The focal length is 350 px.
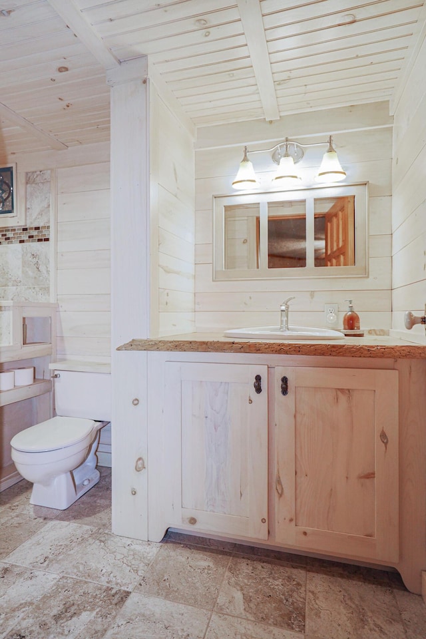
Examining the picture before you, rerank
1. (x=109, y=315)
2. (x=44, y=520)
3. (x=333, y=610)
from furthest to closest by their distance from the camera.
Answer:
1. (x=109, y=315)
2. (x=44, y=520)
3. (x=333, y=610)

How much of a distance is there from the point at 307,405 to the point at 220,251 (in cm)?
113

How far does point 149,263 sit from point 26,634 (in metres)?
1.39

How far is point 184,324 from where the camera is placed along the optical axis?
81.3 inches

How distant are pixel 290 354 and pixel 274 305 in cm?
74

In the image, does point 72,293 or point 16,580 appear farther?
point 72,293

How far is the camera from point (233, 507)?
1.50 metres

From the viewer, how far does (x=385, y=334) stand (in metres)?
1.92

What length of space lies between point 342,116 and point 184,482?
2075mm

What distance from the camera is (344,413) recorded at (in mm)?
1371

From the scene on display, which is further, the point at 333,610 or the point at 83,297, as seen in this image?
the point at 83,297

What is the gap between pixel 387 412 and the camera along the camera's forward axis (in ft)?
4.37

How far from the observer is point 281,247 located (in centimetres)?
207

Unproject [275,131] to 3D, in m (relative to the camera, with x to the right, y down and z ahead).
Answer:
(0.36, -1.10, 2.07)

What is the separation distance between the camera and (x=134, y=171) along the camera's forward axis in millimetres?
1623

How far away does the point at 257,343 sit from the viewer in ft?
4.57

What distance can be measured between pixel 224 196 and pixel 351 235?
2.55 feet

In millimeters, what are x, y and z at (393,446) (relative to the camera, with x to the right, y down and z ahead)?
(678, 480, 1333)

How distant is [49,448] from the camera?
1.77 meters

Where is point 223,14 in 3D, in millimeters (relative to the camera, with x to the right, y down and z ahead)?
(41, -1144, 1331)

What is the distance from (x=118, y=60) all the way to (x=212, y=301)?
4.22 feet

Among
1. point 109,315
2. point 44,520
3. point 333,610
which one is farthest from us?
point 109,315

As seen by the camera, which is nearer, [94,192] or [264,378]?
[264,378]
